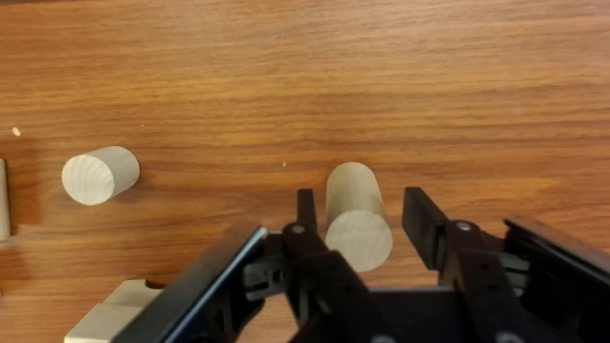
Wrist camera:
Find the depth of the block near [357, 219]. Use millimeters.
Around 150mm.
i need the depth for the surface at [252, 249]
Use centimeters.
The depth is 11cm.
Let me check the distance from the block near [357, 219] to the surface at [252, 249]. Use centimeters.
approx 5cm
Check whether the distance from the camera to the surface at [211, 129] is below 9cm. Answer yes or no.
No
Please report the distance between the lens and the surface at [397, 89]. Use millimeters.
About 206mm.
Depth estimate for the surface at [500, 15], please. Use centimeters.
Its depth is about 19cm.
